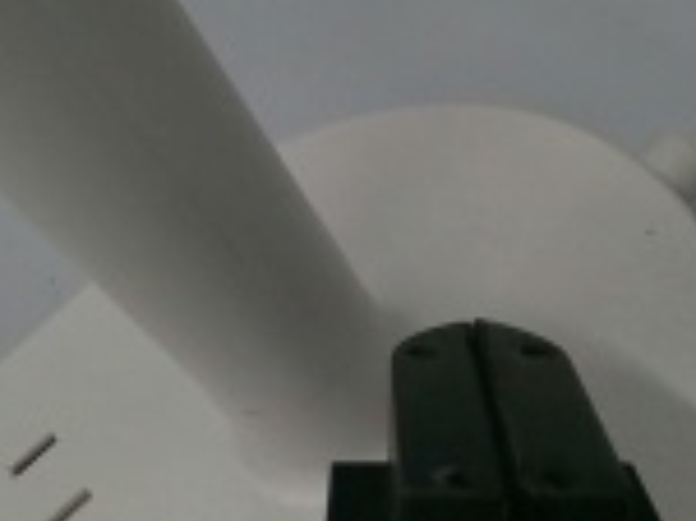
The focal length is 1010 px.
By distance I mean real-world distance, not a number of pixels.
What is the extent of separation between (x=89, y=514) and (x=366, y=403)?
0.053 metres

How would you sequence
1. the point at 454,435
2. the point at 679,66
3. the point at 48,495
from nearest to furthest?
1. the point at 454,435
2. the point at 48,495
3. the point at 679,66

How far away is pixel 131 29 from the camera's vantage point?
0.079 metres

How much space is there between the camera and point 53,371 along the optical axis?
0.503 feet

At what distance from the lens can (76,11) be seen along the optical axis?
7.5cm

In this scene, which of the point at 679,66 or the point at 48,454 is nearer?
the point at 48,454

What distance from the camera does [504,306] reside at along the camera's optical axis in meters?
0.129

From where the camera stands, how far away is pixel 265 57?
0.769ft

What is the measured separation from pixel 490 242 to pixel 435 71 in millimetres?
81

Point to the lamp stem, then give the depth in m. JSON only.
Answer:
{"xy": [85, 76], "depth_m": 0.078}

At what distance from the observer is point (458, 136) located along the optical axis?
0.151m

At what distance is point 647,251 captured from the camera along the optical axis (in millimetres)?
126

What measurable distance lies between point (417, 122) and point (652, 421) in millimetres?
63

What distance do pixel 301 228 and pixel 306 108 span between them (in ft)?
0.391

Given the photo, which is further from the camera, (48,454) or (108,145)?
(48,454)

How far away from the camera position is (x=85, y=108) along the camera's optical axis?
0.260 ft

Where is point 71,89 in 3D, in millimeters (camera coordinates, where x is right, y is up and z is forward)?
(-21, 13, 78)

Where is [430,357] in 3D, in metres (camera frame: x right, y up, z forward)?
(0.008, -0.009, 0.094)
